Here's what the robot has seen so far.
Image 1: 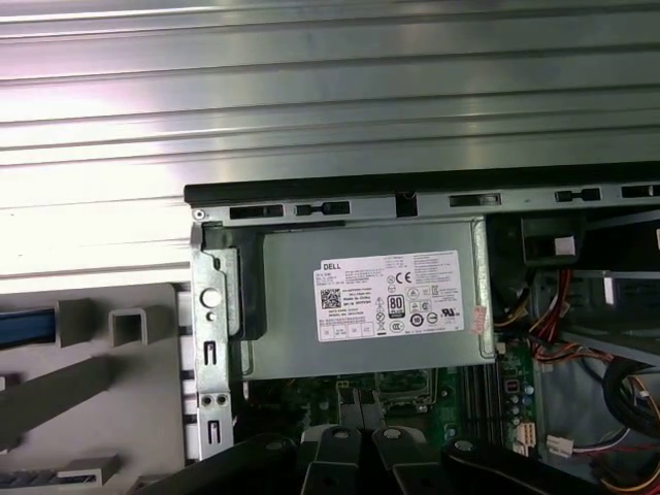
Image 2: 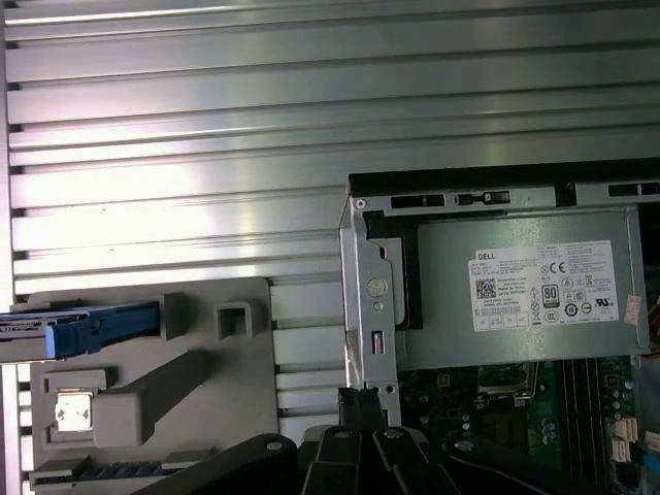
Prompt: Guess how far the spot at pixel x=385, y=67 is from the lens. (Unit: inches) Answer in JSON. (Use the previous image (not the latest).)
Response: {"result_in": 15.1}

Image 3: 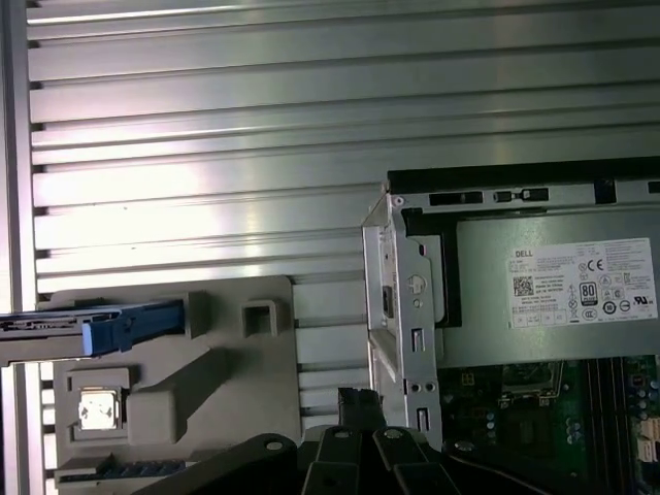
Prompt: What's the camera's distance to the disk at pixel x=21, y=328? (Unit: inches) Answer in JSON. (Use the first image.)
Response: {"result_in": 11.5}

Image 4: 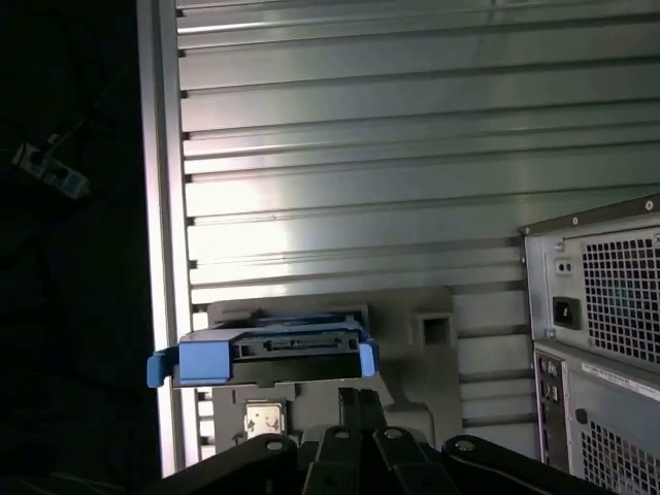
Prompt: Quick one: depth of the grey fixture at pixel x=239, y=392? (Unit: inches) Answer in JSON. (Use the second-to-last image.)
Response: {"result_in": 14.2}

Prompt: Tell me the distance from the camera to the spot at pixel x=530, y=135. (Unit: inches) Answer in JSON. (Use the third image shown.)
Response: {"result_in": 14.8}

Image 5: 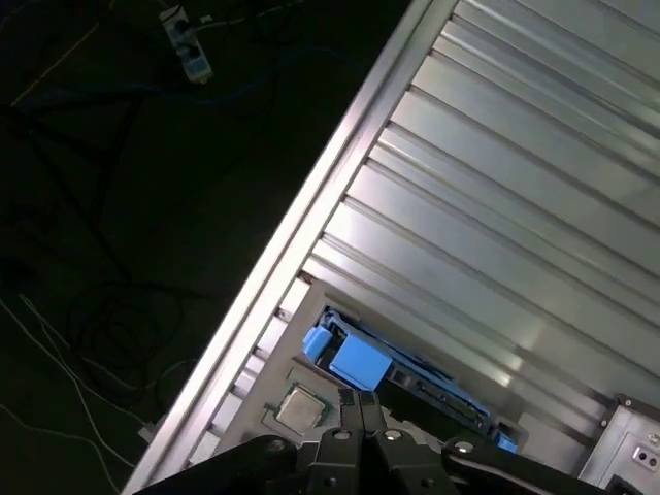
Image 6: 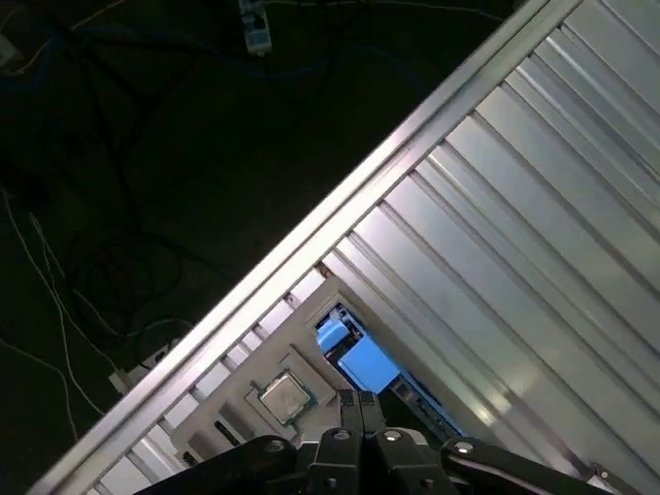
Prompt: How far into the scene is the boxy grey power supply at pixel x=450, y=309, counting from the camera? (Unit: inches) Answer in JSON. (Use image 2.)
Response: {"result_in": 8.4}

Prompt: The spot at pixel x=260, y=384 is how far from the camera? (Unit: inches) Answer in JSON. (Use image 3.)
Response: {"result_in": 14.3}

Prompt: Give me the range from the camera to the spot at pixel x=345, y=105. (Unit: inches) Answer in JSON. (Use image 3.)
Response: {"result_in": 14.8}

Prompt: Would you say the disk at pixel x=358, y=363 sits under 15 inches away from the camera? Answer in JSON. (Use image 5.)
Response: {"result": true}

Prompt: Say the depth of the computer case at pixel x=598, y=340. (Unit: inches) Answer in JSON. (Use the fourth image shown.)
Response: {"result_in": 11.4}

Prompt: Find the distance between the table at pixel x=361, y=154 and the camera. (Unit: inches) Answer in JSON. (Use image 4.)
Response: {"result_in": 14.7}

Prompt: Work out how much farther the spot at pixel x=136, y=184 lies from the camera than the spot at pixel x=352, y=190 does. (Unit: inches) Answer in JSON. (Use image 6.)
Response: {"result_in": 32.6}

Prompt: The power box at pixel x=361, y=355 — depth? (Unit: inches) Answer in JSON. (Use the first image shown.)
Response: {"result_in": 8.4}

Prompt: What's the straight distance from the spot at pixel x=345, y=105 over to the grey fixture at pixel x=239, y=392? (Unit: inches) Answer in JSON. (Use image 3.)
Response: {"result_in": 11.0}

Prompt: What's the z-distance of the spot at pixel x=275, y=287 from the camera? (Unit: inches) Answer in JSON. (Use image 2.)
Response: {"result_in": 14.6}

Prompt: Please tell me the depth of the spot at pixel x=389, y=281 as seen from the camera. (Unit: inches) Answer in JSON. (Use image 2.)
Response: {"result_in": 7.8}

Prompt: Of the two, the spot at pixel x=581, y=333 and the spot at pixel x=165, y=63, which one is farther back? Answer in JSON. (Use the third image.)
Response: {"result": "spot at pixel x=165, y=63"}

